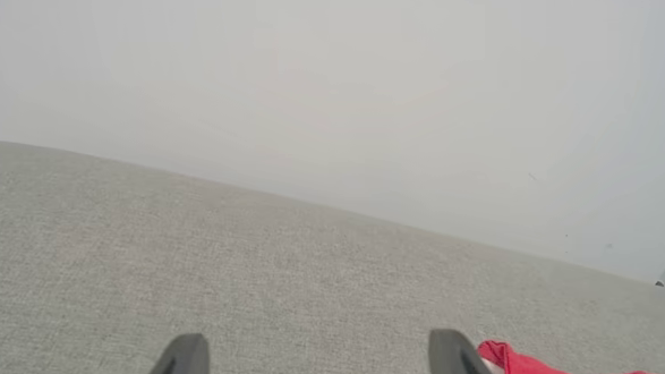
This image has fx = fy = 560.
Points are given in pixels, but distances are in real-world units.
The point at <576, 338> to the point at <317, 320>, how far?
18.7 centimetres
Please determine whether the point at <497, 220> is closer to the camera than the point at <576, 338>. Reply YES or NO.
NO
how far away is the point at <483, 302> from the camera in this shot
38.4 centimetres
